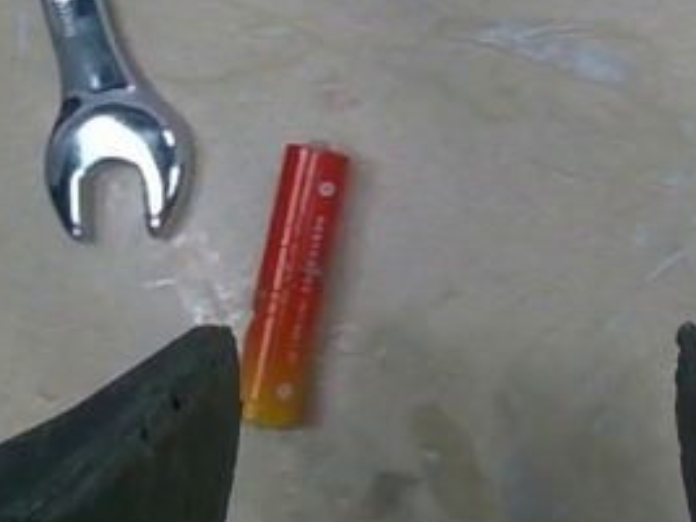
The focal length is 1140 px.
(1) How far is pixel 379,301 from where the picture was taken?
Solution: Close to 17.9 cm.
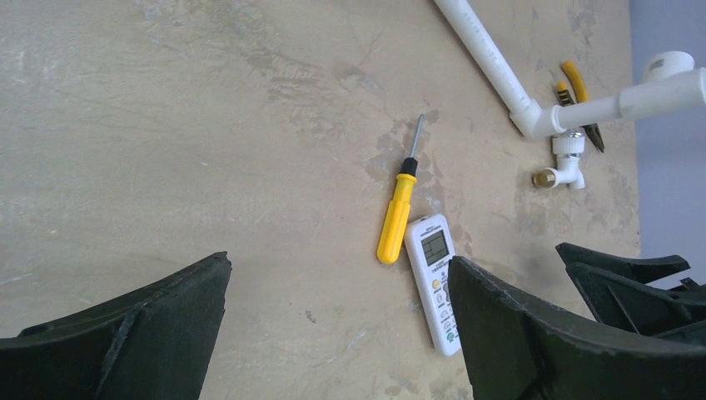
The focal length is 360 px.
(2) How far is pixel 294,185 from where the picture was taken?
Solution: Close to 28.0 cm.
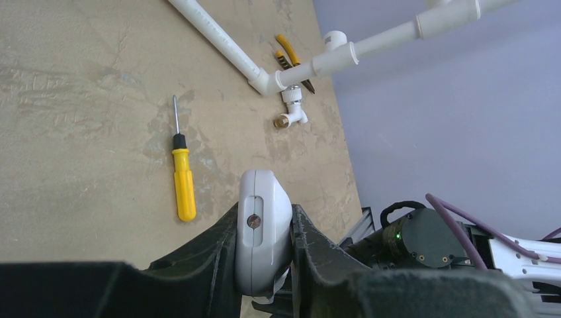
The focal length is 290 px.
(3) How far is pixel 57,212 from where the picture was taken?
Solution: Close to 22.9 cm.
